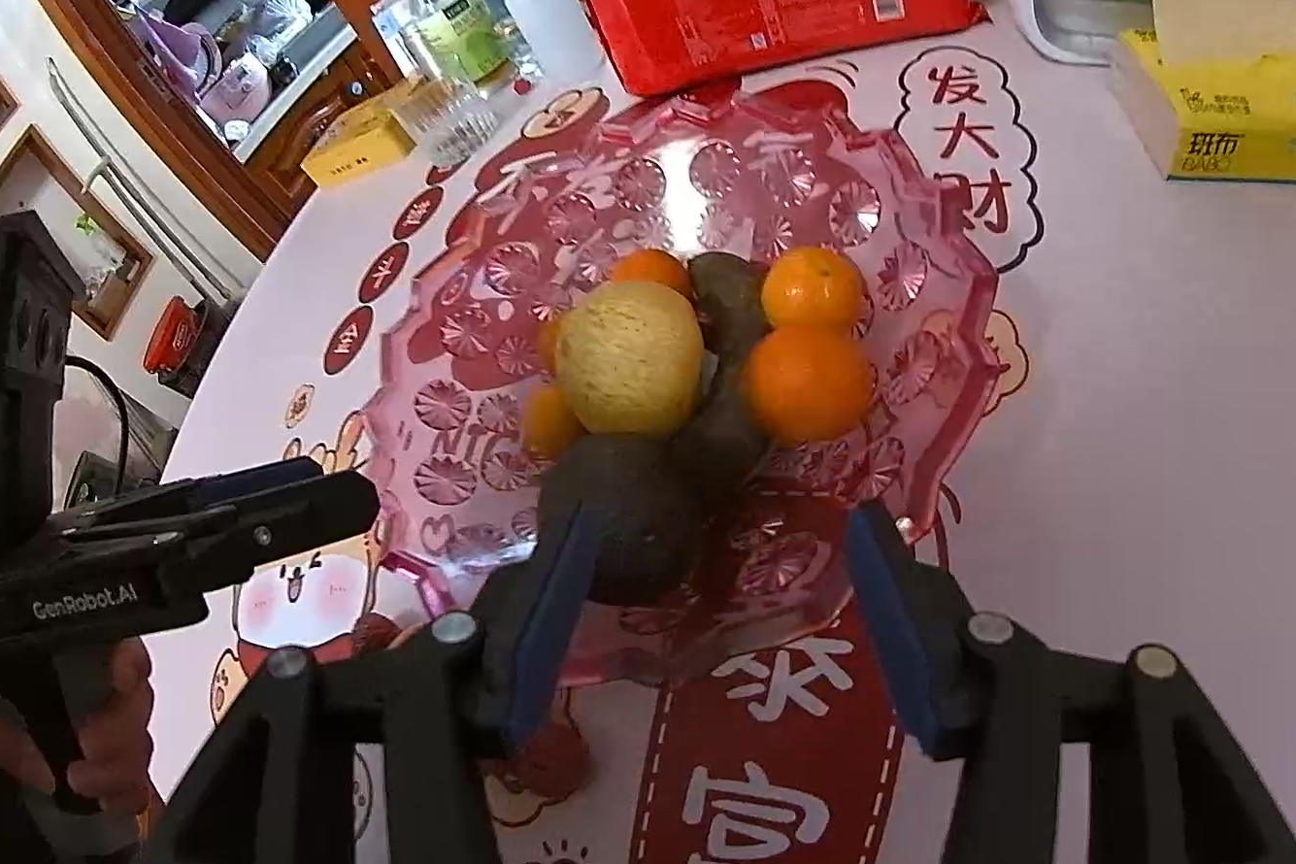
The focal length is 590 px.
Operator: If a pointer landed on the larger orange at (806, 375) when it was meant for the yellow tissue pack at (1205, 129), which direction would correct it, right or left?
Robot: Right
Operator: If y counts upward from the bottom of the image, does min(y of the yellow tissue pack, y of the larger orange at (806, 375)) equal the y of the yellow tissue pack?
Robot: No
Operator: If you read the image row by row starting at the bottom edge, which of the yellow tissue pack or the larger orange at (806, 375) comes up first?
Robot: The larger orange
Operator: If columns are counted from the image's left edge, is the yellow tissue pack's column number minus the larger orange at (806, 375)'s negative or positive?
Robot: Positive
